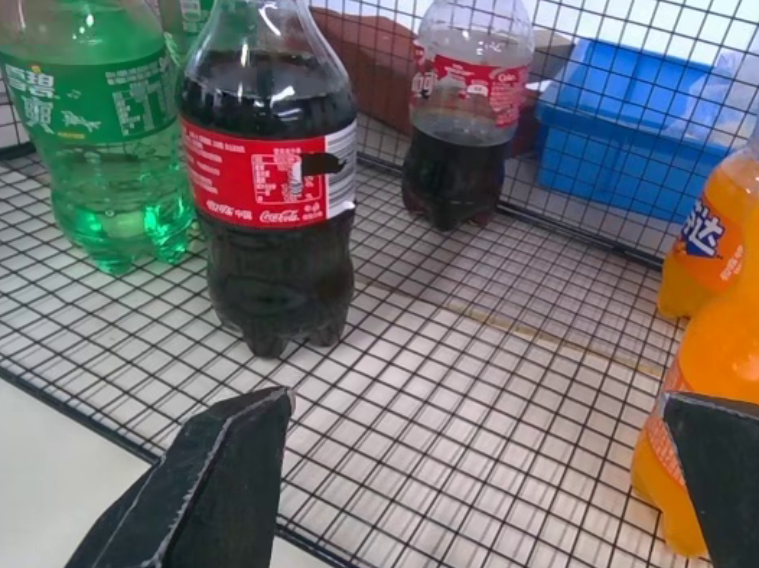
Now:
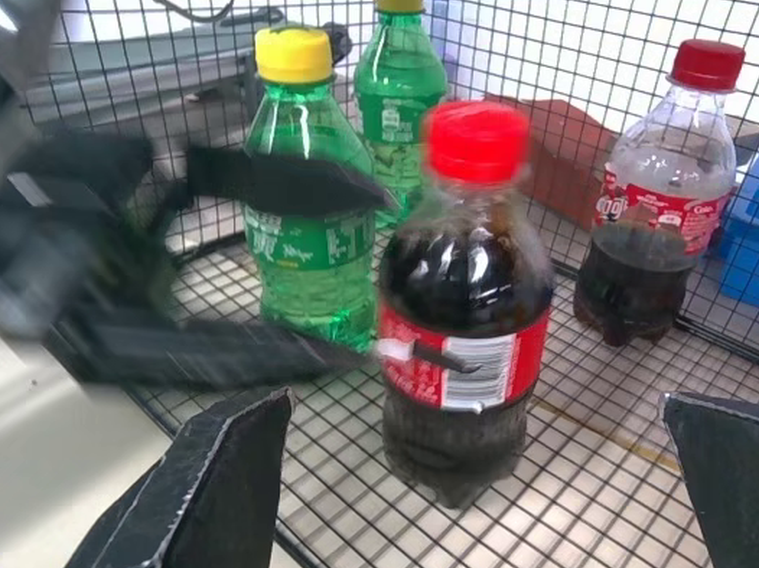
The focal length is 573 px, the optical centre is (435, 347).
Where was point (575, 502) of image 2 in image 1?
[410, 361]
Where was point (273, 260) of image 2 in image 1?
[53, 131]
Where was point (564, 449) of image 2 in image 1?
[399, 319]
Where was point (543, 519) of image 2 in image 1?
[380, 379]
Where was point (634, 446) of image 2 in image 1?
[466, 311]
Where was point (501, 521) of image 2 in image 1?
[338, 384]
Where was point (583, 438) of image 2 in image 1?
[417, 309]
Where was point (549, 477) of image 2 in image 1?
[385, 344]
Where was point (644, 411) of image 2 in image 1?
[475, 283]
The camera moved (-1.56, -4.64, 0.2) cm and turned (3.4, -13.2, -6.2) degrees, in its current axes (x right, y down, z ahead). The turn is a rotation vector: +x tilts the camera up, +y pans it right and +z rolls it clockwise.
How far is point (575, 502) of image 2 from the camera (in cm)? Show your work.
Match in image 1: (410, 361)
Lens distortion: small
Without the rotation = (410, 361) rotated by (-3.4, 13.2, 6.2) degrees = (540, 400)
Shift in y = 400 - 502 = -102 px
Pixels from centre = 400 - 347 = 53 px
Depth = (focal length · move down - pixels from centre · move ahead) / shift = (573 · (-4.64) - 53 · 0.2) / (-102) = (-2658.72 - 10.6) / (-102) = -2669.32 / (-102) = 26.2 cm
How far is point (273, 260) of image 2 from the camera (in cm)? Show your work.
Match in image 1: (53, 131)
Lens distortion: small
Without the rotation = (53, 131) rotated by (-3.4, 13.2, 6.2) degrees = (246, 162)
Shift in y = 162 - 260 = -98 px
Pixels from centre = 162 - 347 = -185 px
Depth = (focal length · move down - pixels from centre · move ahead) / shift = (573 · (-4.64) - (-185) · 0.2) / (-98) = (-2658.72 - (-37)) / (-98) = -2621.72 / (-98) = 26.8 cm
